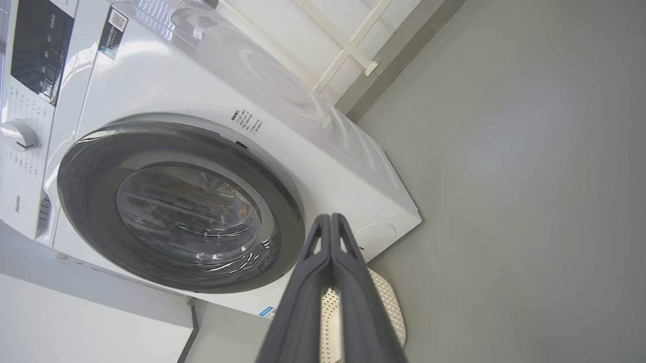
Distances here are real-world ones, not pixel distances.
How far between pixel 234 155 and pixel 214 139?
0.036 metres

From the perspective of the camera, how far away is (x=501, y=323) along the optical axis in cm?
35.5

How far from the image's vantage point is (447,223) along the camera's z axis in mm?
514

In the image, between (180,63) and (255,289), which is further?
(255,289)

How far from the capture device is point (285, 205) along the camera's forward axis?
0.436 meters

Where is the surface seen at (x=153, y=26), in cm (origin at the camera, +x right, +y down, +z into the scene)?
(-22.9, -20.5, 32.6)

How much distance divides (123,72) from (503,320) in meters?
0.651

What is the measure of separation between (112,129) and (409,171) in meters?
0.639

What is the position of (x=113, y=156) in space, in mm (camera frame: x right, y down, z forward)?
(-323, -35, 376)

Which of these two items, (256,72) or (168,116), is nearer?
(168,116)

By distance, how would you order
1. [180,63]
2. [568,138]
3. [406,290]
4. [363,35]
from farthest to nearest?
[363,35] > [406,290] > [568,138] > [180,63]

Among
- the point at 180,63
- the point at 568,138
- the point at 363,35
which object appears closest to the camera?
the point at 180,63

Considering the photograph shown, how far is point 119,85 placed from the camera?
0.348 meters

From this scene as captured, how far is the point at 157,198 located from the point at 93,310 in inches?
48.20

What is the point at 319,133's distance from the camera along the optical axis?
468mm

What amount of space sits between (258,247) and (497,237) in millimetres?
457

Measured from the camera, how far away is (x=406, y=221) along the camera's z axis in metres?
0.537

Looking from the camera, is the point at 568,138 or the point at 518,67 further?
the point at 518,67

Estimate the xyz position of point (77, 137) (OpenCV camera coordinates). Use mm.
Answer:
(-392, -66, 383)

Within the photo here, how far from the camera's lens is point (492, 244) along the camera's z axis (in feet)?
1.390

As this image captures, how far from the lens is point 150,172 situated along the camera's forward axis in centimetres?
43.2

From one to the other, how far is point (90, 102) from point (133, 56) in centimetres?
10.5

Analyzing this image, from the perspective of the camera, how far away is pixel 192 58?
34.0 centimetres
